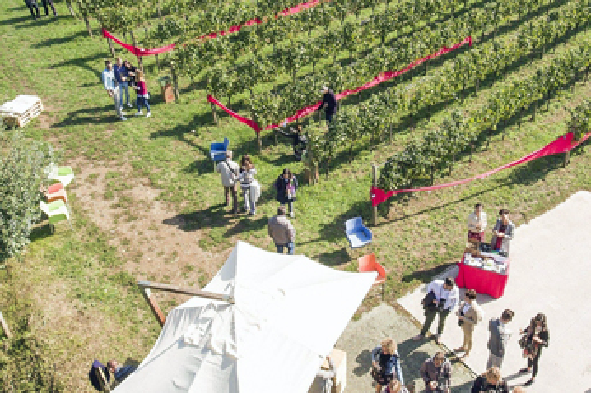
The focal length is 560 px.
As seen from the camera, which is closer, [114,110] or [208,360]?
[208,360]

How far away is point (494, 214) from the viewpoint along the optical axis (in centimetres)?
1386

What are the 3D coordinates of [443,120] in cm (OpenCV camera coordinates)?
(441, -225, 1629)

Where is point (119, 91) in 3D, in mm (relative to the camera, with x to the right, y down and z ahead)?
(-5451, -3317, 18422)

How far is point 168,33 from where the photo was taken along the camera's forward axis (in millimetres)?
22132

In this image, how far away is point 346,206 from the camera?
14.7 m

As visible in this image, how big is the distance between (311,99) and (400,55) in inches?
165

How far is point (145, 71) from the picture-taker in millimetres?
21797

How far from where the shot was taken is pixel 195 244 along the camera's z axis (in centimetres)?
1380

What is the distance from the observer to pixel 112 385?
10336mm

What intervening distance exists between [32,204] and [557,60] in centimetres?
1621

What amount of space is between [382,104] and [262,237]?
5.65m

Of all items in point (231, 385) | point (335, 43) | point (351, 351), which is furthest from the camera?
point (335, 43)

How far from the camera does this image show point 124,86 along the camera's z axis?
1856cm

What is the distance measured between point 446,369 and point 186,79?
15697 millimetres

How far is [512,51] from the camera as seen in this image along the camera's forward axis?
19533 mm

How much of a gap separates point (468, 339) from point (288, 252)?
4.38 metres

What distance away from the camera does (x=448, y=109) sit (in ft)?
60.6

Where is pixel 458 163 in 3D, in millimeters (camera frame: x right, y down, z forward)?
(4784, -964, 16024)

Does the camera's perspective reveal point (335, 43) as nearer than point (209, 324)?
No

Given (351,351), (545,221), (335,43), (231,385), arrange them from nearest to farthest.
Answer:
(231,385)
(351,351)
(545,221)
(335,43)

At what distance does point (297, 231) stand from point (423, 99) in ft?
22.0

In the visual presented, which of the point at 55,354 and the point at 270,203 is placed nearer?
the point at 55,354
